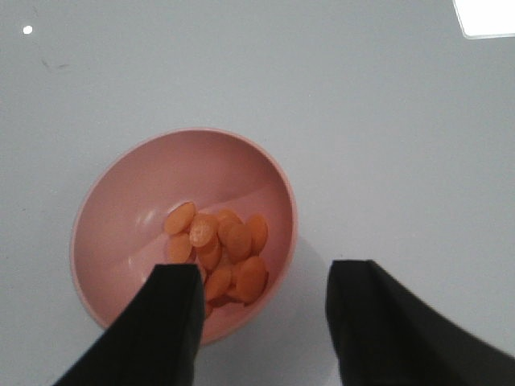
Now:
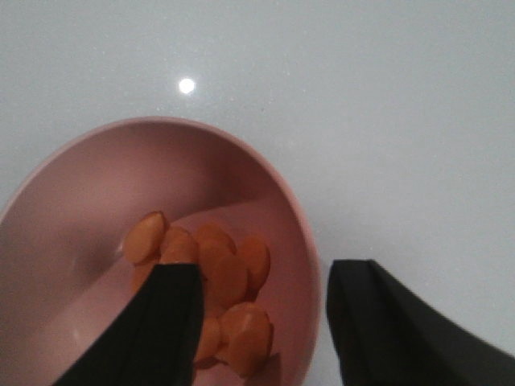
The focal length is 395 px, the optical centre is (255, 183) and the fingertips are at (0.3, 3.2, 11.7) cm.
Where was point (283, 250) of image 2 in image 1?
[279, 223]
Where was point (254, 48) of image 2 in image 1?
[262, 101]
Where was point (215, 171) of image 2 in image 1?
[232, 170]
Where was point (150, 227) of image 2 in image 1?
[184, 211]
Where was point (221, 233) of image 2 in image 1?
[234, 215]
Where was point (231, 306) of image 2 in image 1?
[239, 261]
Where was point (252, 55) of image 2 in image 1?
[260, 105]
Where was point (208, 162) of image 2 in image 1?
[228, 163]
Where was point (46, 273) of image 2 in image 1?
[114, 235]
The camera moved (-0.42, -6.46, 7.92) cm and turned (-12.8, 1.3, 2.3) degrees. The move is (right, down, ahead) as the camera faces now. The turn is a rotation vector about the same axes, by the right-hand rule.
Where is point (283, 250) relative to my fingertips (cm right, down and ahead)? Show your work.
In image 1: (279, 223)
Lens distortion: small
Corrected for the turn = (279, 223) rotated by (12.8, -1.3, -2.3) degrees = (270, 134)
Disparity in y = 134 - 250 = -116 px
Pixels from centre = 134 - 183 = -49 px
Depth = (focal length * move down - pixels from centre * move ahead) / disparity = (395 * (-6.46) - (-49) * 7.92) / (-116) = (-2551.7 - (-388.08)) / (-116) = -2163.62 / (-116) = 18.7 cm
Right of the camera = (x - centre x) * depth / focal length = (283 - 255) * 18.7 / 395 = 1.3 cm
Down from the camera = (y - centre y) * depth / focal length = (250 - 183) * 18.7 / 395 = 3.2 cm
Offset = (right, down, depth) - fingertips = (1.3, 3.2, 18.7) - (0.3, 3.2, 11.7) = (1.0, 0.0, 7.0) cm
Between the fingers? no
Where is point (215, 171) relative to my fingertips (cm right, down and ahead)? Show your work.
In image 1: (232, 170)
Lens distortion: small
Corrected for the turn = (232, 170) rotated by (12.8, -1.3, -2.3) degrees = (220, 81)
Disparity in y = 81 - 171 = -90 px
Pixels from centre = 81 - 183 = -102 px
Depth = (focal length * move down - pixels from centre * move ahead) / disparity = (395 * (-6.46) - (-102) * 7.92) / (-90) = (-2551.7 - (-807.84)) / (-90) = -1743.86 / (-90) = 19.4 cm
Right of the camera = (x - centre x) * depth / focal length = (215 - 255) * 19.4 / 395 = -2.0 cm
Down from the camera = (y - centre y) * depth / focal length = (171 - 183) * 19.4 / 395 = -0.6 cm
Offset = (right, down, depth) - fingertips = (-2.0, -0.6, 19.4) - (0.3, 3.2, 11.7) = (-2.3, -3.8, 7.7) cm
Between the fingers? no
